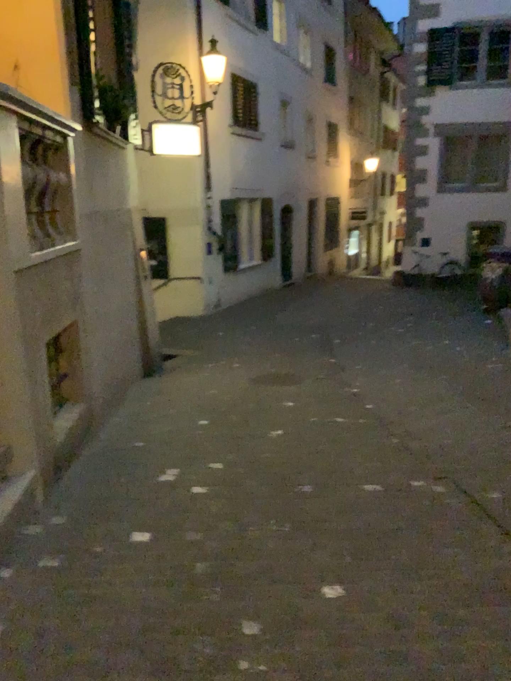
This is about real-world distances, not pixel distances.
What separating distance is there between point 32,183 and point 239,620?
2.45 m

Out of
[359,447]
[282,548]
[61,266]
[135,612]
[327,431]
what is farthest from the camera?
[327,431]

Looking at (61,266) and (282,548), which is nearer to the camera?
(282,548)

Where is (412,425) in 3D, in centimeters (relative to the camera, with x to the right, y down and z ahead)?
(136, 79, 488)

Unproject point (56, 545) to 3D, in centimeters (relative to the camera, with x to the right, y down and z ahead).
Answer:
(-98, 104, 280)

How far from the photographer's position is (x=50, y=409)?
398 centimetres

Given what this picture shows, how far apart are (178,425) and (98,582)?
2.36 m

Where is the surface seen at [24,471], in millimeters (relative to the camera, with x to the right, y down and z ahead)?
(-1232, 737, 3039)

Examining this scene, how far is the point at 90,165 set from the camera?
4.80 metres

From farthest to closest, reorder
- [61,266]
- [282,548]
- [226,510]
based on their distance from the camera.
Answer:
[61,266]
[226,510]
[282,548]

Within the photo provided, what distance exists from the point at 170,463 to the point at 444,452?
6.68ft

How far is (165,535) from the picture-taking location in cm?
293

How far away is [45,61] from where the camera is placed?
412cm

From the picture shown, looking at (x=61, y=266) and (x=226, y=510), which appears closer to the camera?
(x=226, y=510)

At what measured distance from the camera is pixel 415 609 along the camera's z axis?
2328 millimetres

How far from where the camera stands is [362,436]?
4.61 meters

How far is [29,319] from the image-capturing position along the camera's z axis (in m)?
3.06

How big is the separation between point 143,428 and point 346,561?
2492 millimetres

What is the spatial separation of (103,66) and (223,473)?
3.40 m

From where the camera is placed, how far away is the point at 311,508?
3.28 m

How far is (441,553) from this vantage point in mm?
2781

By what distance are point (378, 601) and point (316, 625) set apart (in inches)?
12.4
